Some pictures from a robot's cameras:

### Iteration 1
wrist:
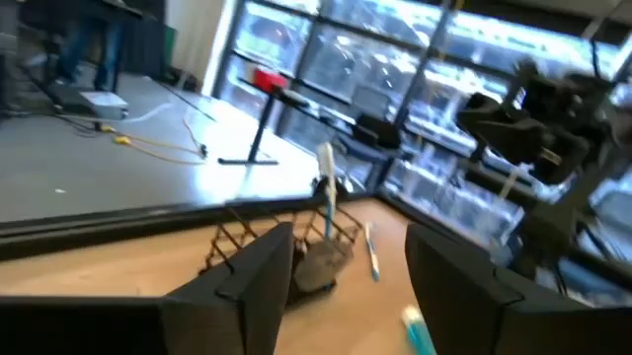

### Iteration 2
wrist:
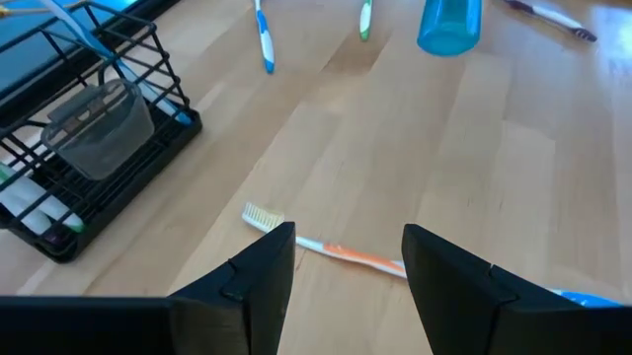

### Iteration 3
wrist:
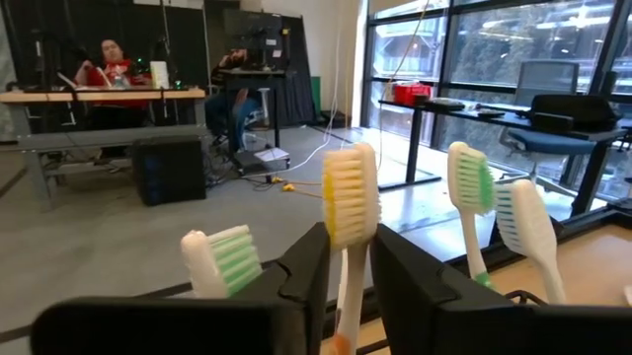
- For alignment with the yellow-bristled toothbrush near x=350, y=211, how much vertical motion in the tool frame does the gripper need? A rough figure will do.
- up 14 mm
